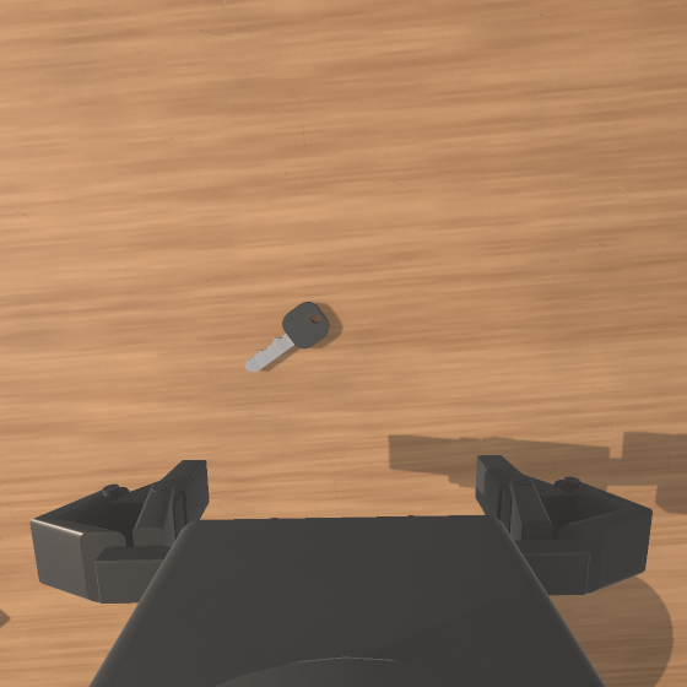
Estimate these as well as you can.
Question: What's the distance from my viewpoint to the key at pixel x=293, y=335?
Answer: 0.189 metres

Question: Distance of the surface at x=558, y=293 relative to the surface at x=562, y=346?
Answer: 0.024 metres

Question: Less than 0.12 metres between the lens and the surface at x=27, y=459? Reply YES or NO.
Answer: NO

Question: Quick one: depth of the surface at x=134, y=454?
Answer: 0.204 metres

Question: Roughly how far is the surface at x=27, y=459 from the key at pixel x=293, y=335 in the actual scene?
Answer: 0.142 metres

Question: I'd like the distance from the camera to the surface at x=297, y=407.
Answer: 0.199 metres

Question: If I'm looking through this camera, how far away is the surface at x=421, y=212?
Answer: 0.182 metres

